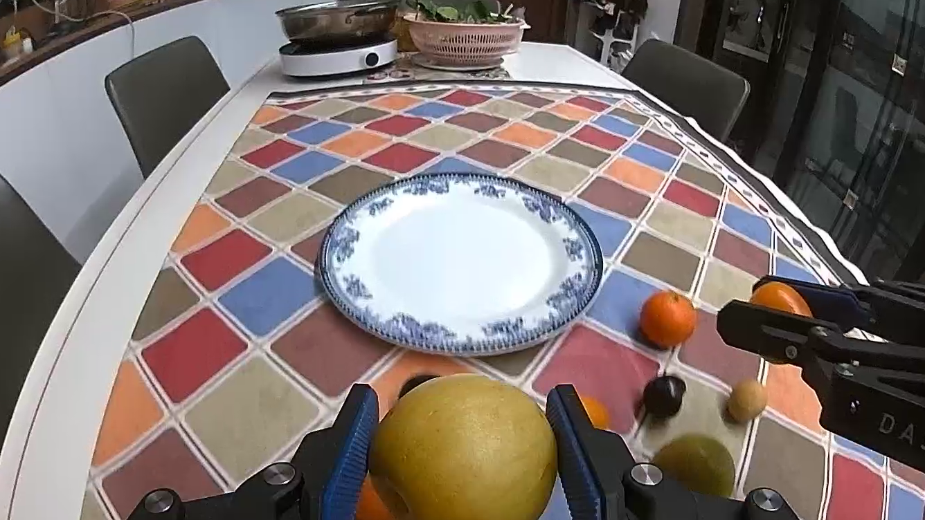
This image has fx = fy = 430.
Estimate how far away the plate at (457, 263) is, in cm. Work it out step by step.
Actual size ~ 21.3 cm
Edges: (322, 244), (599, 283)
Size in the image = sqrt((599 - 322)**2 + (283 - 244)**2) = 280 px
Distance from the camera = focal length * actual size / size in the image = 430 * 21.3 / 280 = 32.7 cm
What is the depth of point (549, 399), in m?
0.11
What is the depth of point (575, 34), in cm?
203.7
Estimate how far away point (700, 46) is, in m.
1.55
